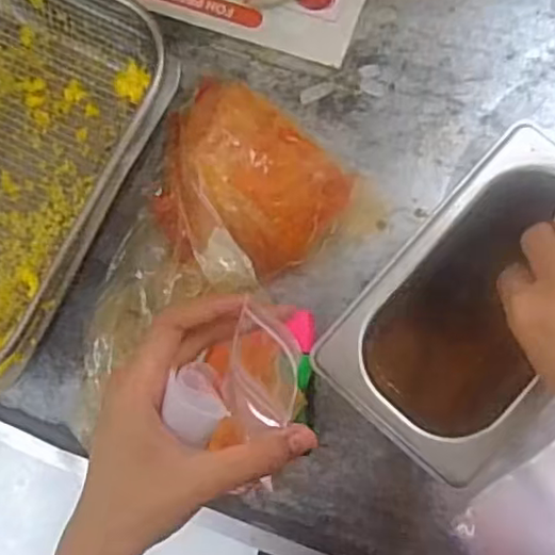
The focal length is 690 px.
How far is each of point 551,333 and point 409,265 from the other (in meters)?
0.10

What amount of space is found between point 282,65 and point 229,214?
146 millimetres

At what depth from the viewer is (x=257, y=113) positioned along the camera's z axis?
501 mm

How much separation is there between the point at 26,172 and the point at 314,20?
9.94 inches

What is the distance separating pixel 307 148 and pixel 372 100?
0.272 ft

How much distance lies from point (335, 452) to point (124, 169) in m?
0.25

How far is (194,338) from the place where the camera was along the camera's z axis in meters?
0.33

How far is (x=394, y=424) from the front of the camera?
1.179 ft

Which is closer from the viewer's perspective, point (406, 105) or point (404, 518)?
point (404, 518)

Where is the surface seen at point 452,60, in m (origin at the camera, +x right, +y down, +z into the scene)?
(0.132, -0.162, 0.533)

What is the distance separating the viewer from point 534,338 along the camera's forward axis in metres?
0.29

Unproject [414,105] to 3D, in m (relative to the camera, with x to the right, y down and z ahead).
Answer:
(0.104, -0.128, 0.530)

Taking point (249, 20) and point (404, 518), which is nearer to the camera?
point (404, 518)

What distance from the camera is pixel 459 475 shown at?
352mm

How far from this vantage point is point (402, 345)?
1.585ft

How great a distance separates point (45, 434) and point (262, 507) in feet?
0.60

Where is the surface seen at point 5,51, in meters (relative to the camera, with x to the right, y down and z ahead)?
(-0.211, -0.174, 0.552)

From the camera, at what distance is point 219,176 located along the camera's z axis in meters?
0.47

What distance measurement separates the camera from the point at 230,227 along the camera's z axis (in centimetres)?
47.5

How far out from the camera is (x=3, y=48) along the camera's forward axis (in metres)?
0.55
